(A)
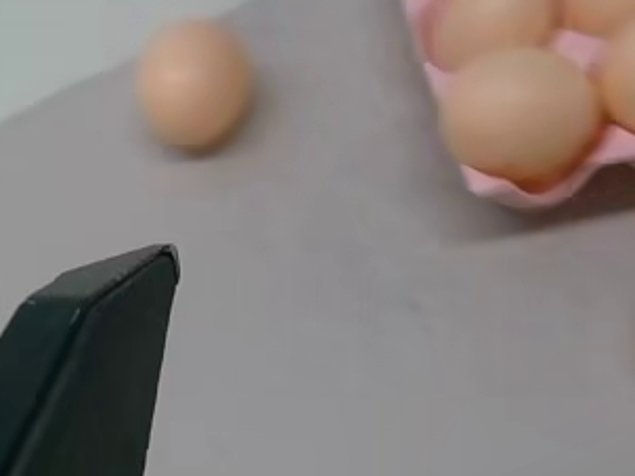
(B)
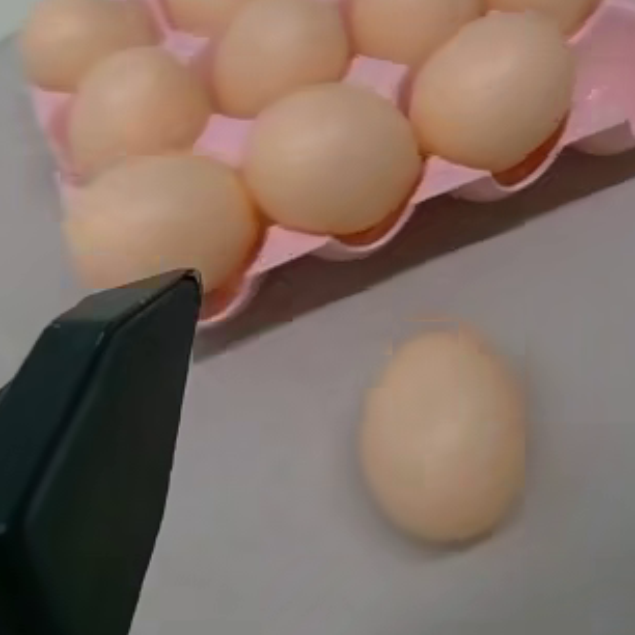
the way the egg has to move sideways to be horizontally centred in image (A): right.
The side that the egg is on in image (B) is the right.
